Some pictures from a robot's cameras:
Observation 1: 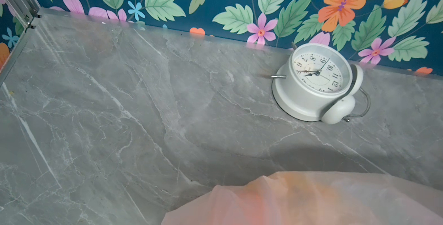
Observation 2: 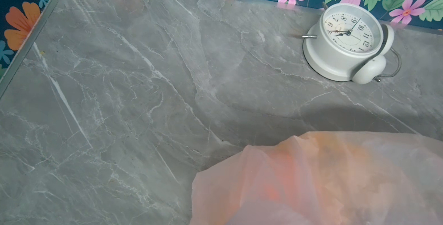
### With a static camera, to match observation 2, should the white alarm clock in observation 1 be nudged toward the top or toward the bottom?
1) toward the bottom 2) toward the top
2

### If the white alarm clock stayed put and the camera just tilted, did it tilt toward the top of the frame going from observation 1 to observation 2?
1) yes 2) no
2

